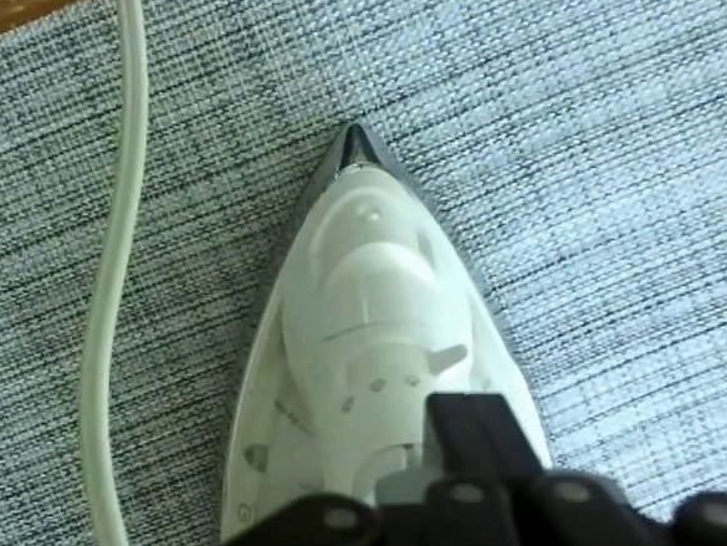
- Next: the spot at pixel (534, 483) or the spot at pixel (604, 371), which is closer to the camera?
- the spot at pixel (534, 483)
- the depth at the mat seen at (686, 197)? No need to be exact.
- ~12 in
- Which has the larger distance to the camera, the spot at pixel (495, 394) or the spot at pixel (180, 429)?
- the spot at pixel (180, 429)
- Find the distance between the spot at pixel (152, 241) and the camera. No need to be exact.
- ~12 in
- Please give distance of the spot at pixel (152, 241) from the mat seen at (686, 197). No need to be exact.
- ~7 in
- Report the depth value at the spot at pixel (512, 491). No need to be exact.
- ~5 in
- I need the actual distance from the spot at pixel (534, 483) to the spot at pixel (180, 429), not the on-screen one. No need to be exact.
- ~8 in
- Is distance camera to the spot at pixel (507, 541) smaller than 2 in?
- no
